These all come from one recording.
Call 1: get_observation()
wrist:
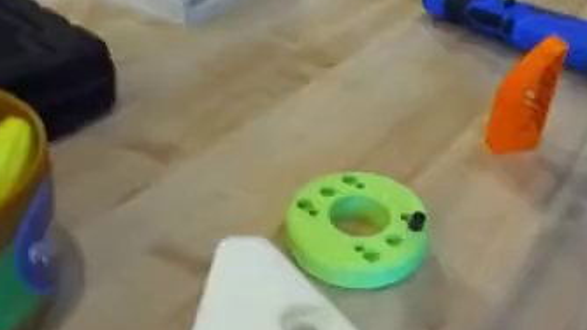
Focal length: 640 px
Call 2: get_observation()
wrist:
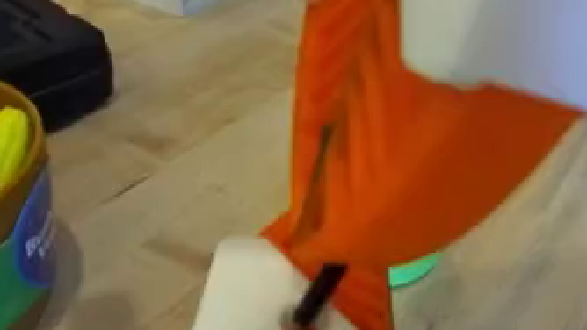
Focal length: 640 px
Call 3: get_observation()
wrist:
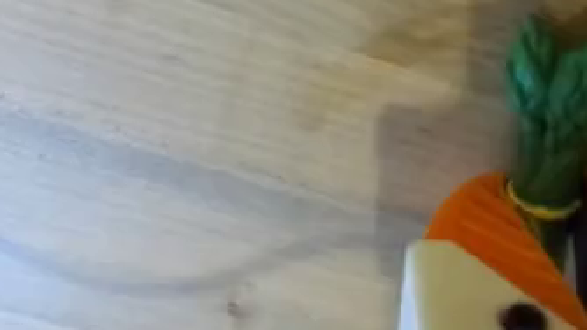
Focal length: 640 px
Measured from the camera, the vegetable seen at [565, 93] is 17 centimeters away.
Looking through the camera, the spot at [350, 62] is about 18 centimeters away.
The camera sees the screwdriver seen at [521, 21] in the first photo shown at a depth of 58 centimeters.
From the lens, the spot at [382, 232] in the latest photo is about 21 centimeters away.
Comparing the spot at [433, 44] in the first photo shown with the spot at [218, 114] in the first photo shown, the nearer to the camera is the spot at [218, 114] in the first photo shown.
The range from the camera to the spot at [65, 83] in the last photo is 20 centimeters.
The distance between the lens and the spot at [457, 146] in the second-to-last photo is 10 centimeters.
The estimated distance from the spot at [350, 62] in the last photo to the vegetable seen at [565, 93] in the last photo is 6 centimeters.
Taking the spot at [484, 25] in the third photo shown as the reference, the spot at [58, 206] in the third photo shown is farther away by 5 centimeters.
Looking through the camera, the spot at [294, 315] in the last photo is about 24 centimeters away.
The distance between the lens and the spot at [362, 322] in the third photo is 23 centimeters.
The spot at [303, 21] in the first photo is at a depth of 64 centimeters.
